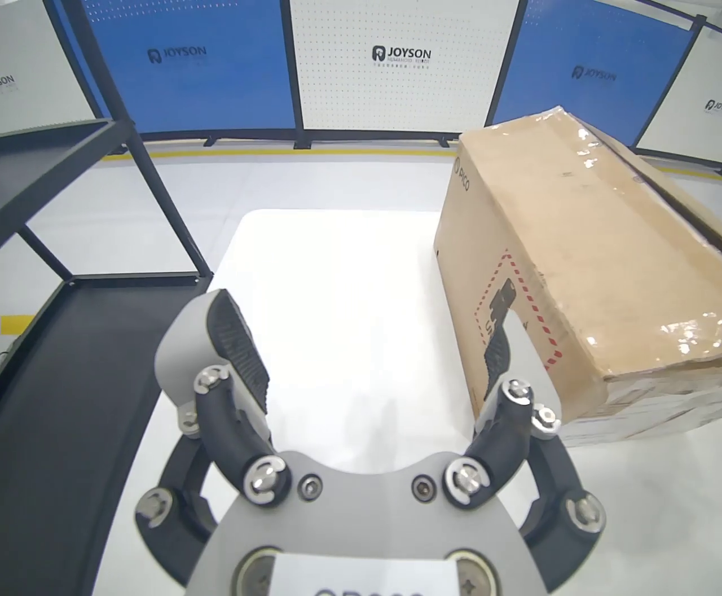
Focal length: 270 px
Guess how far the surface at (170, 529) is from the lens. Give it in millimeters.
It's about 61 mm away.

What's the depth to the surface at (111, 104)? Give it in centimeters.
Approximately 36.3 cm.

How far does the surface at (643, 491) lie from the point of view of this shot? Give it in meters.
About 0.219 m.

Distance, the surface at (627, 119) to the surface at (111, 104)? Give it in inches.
Close to 131.9 in.

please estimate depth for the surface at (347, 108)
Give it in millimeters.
2005 mm from the camera.

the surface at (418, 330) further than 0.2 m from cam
yes

